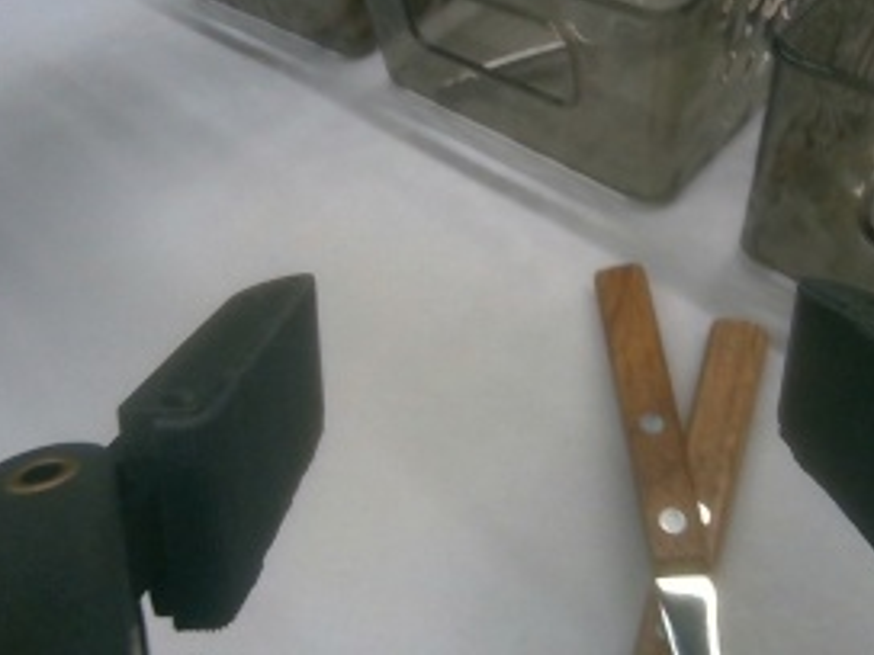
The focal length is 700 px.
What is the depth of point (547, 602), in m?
0.17
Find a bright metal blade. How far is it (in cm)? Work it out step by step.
Location: (682, 614)
Opposite edges: (662, 617), (713, 613)
Apparent size = √((713 - 662)² + (617 - 613)²) = 51 px
Real size ≈ 1.1 cm
Depth = focal length · real size / apparent size = 700 · 1.1 / 51 = 15.1 cm
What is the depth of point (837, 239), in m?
0.19
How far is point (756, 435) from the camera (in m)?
0.19
